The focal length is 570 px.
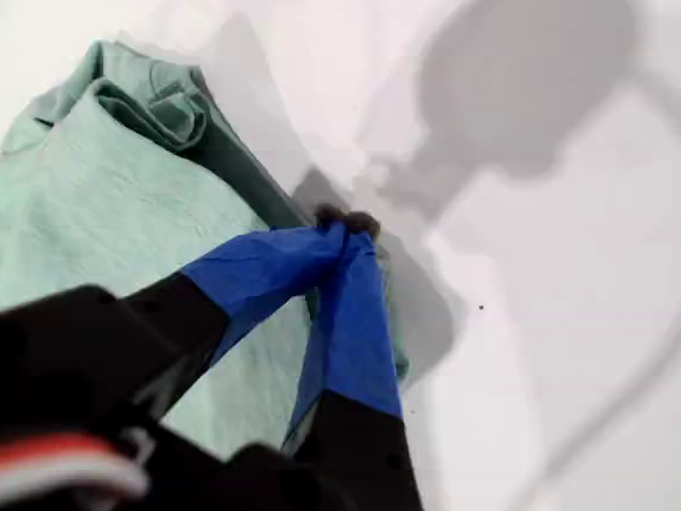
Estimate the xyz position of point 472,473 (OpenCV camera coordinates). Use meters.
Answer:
(0.048, 0.079, 0.210)

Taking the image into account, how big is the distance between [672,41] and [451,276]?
0.101m

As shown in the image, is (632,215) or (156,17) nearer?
(632,215)

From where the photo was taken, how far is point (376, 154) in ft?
0.728

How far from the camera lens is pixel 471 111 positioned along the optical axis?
0.208 metres

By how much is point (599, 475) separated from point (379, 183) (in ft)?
0.417

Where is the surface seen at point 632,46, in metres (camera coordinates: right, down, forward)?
(0.093, -0.066, 0.188)

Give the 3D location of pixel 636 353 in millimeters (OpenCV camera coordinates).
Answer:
(96, 32, 191)

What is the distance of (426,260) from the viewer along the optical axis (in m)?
0.216

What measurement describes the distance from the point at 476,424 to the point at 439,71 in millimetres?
130

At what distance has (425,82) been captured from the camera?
213mm

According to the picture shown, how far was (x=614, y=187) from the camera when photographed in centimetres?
19.1

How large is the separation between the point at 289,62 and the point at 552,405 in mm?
164

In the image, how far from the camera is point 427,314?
0.217 metres

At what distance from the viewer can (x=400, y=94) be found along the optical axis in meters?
0.217

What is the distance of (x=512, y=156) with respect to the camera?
0.203 m

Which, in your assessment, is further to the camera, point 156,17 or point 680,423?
point 156,17

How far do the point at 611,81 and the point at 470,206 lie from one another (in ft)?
0.193

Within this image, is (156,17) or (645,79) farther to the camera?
(156,17)

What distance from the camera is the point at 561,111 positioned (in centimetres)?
19.6

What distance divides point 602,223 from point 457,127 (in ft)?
0.195
